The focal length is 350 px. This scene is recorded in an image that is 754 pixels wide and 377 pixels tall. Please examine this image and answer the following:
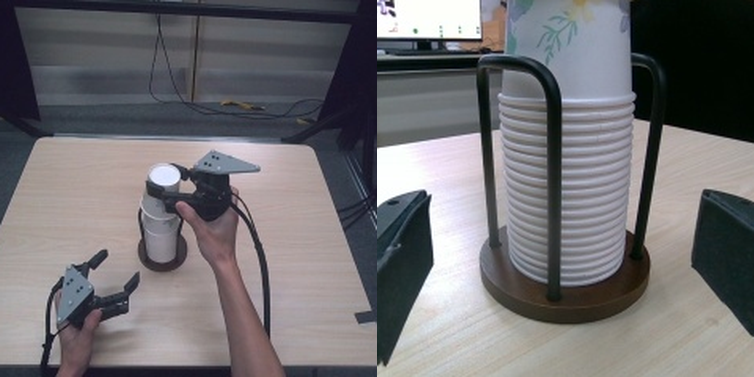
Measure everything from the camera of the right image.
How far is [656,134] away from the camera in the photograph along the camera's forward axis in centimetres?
19.0

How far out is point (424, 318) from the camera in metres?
0.178

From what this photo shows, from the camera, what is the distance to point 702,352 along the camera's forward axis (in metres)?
0.173

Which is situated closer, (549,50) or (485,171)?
(549,50)

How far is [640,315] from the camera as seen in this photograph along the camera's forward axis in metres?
0.193

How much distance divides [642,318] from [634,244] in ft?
0.145

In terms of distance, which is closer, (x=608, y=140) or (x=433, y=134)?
(x=608, y=140)

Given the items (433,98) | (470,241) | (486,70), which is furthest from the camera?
(433,98)

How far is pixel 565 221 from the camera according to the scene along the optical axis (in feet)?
0.584

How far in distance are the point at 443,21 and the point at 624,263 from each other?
1.884 meters

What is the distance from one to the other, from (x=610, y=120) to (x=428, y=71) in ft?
5.211

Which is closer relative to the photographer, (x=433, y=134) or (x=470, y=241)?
(x=470, y=241)

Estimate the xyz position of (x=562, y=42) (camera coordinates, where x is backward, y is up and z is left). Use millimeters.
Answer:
(-151, 63, 2)

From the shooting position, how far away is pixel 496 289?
192mm

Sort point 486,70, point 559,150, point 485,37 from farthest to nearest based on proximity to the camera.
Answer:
point 485,37 → point 486,70 → point 559,150

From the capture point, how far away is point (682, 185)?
0.374m

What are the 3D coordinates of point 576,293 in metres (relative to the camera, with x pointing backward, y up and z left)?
(-0.189, -0.056, -0.005)

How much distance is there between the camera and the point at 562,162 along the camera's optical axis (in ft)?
0.541

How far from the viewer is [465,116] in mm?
1721

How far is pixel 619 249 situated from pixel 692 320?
52 millimetres

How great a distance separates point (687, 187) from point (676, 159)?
0.094 meters

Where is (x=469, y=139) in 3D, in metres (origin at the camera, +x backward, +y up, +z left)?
(-0.523, 0.076, 0.149)

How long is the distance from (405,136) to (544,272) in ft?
5.122
